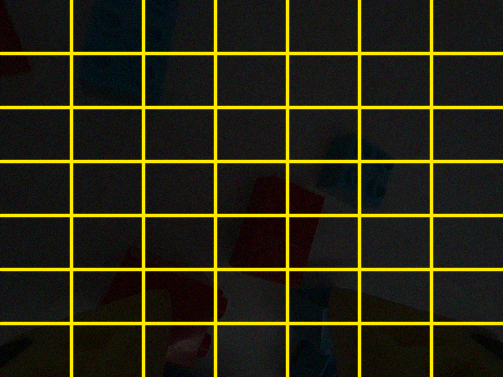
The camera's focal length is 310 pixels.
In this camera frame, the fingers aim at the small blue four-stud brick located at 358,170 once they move up.
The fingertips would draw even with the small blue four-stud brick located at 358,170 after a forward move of 8.0 cm.
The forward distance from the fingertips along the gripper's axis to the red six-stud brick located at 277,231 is 5.4 cm.
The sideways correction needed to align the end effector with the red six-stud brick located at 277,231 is 1.4 cm to the right.
